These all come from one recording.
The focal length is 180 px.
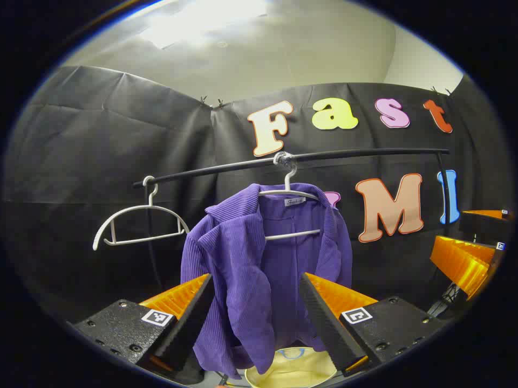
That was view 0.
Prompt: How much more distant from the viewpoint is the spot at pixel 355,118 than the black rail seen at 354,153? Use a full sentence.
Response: In this image, the spot at pixel 355,118 is behind the black rail seen at 354,153 by roughly 13 inches.

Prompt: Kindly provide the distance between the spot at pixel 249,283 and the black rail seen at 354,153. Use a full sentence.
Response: Between the spot at pixel 249,283 and the black rail seen at 354,153, the distance is 13 inches.

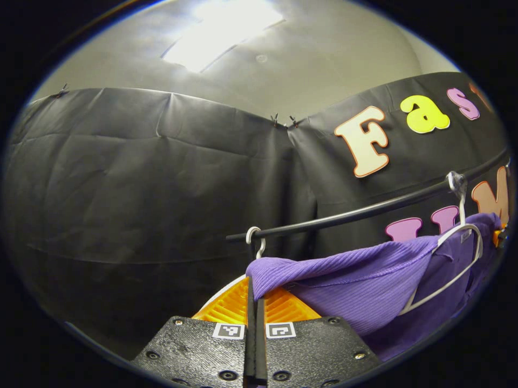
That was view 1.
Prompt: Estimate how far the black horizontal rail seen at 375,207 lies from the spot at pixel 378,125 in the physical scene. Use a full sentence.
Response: Between the spot at pixel 378,125 and the black horizontal rail seen at 375,207, the distance is 25 inches.

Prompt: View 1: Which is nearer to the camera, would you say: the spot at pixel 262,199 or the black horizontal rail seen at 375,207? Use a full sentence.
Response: Of the spot at pixel 262,199 and the black horizontal rail seen at 375,207, the camera is closer to the black horizontal rail seen at 375,207.

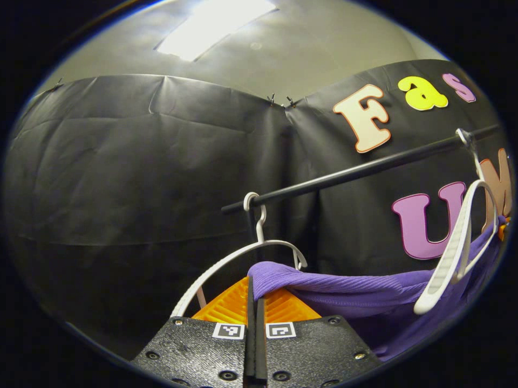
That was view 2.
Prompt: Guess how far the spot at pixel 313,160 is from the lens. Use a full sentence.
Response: The camera sees the spot at pixel 313,160 at a depth of 30 inches.

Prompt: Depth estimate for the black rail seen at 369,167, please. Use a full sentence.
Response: The black rail seen at 369,167 lies at roughly 7 inches from the camera.

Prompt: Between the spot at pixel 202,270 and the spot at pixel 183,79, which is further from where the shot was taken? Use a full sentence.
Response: Of the two, the spot at pixel 183,79 and the spot at pixel 202,270, the farther is the spot at pixel 183,79.

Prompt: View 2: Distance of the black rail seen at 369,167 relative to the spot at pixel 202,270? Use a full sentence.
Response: The black rail seen at 369,167 lies at a distance from the spot at pixel 202,270 of about 14 inches.

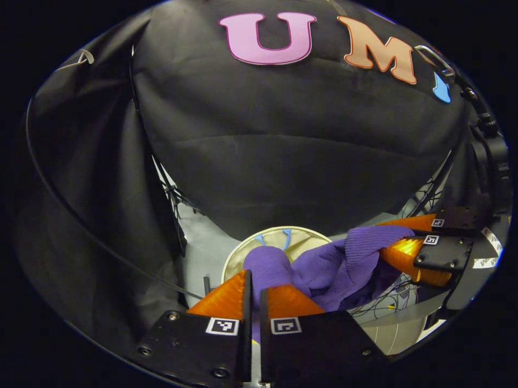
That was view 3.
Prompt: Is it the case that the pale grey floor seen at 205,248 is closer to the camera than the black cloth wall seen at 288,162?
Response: No

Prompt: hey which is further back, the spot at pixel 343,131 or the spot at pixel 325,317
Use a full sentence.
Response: Given the spot at pixel 343,131 and the spot at pixel 325,317, the farther one from the lens is the spot at pixel 343,131.

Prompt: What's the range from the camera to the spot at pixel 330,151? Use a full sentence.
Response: The spot at pixel 330,151 lies at roughly 21 inches from the camera.

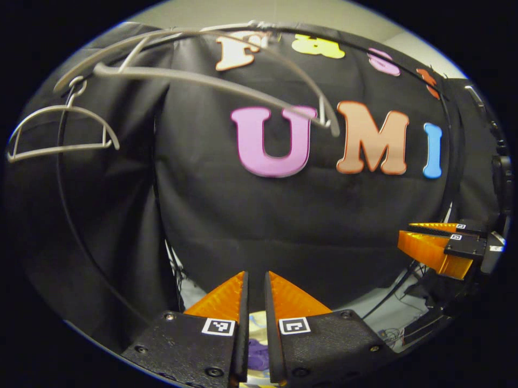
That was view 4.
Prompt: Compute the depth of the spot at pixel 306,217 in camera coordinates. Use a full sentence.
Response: The spot at pixel 306,217 lies at roughly 23 inches from the camera.

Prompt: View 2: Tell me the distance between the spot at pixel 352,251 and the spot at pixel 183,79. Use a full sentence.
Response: The distance from the spot at pixel 352,251 to the spot at pixel 183,79 is 40 inches.

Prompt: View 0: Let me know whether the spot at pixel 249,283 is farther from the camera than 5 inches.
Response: Yes

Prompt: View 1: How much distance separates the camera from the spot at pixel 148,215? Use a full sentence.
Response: Looking through the camera, the spot at pixel 148,215 is about 13 inches away.

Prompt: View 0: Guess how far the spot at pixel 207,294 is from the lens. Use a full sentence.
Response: From the lens, the spot at pixel 207,294 is about 4 inches away.

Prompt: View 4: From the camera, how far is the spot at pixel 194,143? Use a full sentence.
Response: The depth of the spot at pixel 194,143 is 24 inches.

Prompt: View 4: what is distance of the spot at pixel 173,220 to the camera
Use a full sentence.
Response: The depth of the spot at pixel 173,220 is 26 inches.

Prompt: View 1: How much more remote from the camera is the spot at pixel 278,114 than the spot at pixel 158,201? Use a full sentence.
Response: The distance from the camera to the spot at pixel 278,114 exceeds that to the spot at pixel 158,201 by 28 inches.

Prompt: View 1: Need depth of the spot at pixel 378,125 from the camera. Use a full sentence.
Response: The range from the camera to the spot at pixel 378,125 is 22 inches.

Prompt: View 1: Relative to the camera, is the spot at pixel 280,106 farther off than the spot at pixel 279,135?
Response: Yes

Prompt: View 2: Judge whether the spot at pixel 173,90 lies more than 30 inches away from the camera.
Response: No

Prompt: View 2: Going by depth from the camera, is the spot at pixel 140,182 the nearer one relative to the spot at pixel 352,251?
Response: Yes

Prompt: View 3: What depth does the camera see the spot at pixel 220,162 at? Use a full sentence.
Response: The camera sees the spot at pixel 220,162 at a depth of 23 inches.

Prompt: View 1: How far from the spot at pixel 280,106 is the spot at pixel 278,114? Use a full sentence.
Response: As the crow flies, the spot at pixel 278,114 to the spot at pixel 280,106 is 3 inches.

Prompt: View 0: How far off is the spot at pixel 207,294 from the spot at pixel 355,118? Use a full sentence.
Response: A string stretched from the spot at pixel 355,118 to the spot at pixel 207,294 would measure 35 inches.

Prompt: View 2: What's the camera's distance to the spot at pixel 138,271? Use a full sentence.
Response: Relative to the camera, the spot at pixel 138,271 sits at a depth of 9 inches.

